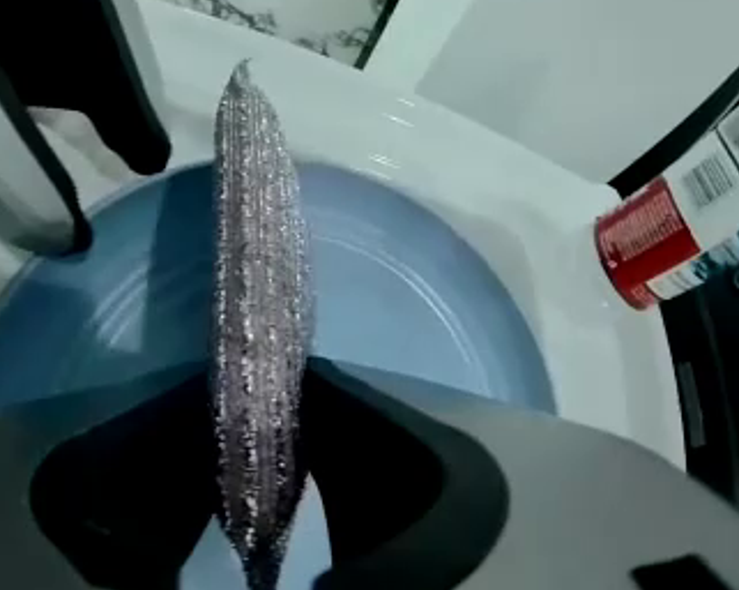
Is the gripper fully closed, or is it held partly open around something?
Partly open, around an object
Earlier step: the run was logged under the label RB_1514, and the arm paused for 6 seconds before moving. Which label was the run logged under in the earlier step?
The run was logged under the label RB_1514.
Is the spot at pixel 328,91 set back farther from the camera than the spot at 263,291?
yes
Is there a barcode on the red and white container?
Yes, there is
What's the distance to the spot at pixel 459,26 from the camera position? No need to be exact. Reply in plain English.
It's roughly 0.20 metres from the lens.
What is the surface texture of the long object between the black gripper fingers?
Bumpy, with lengthwise ridges
Of the spot at pixel 429,217 and the spot at pixel 12,114, which one is farther from the camera? Reply in plain English.
The farther one is the spot at pixel 429,217.
Seen from the camera, which is farther off, the spot at pixel 443,236 or the spot at pixel 40,210? Reply in plain English.
The spot at pixel 443,236 is further.
